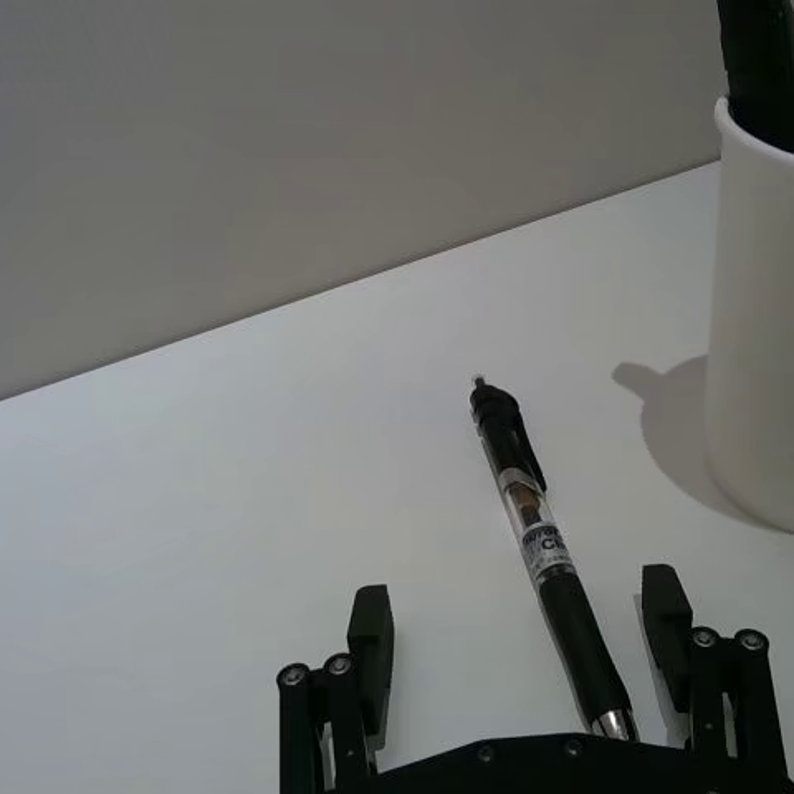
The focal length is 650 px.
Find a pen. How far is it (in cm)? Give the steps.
Position in the image: (531, 530)
Opposite edges: (527, 570), (569, 555)
Span in pixels = √((569 − 527)² + (570 − 555)²) = 45 px
Real span ≈ 1.3 cm
Distance from the camera = focal length × real span / span in pixels = 650 × 1.3 / 45 = 18.8 cm
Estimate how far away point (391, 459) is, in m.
0.238
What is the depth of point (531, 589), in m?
0.198
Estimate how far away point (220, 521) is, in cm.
21.7
